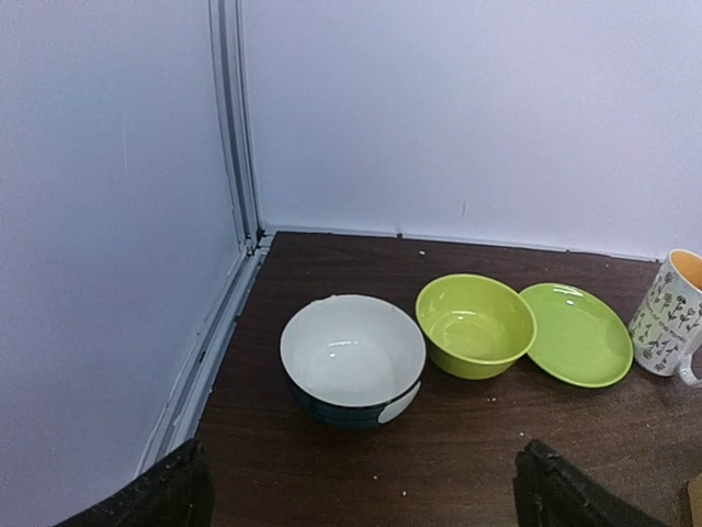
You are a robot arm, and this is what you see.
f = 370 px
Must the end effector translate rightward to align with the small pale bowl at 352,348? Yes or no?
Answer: No.
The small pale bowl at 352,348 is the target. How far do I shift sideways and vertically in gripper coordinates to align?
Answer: 1.0 centimetres to the left and 10.4 centimetres down.
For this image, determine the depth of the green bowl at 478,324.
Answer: ~35.8 centimetres.
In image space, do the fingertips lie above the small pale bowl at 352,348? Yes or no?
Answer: No.
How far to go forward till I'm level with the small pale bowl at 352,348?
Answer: ~20.1 centimetres.
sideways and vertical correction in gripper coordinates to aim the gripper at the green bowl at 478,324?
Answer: 11.5 centimetres to the right and 10.6 centimetres down.
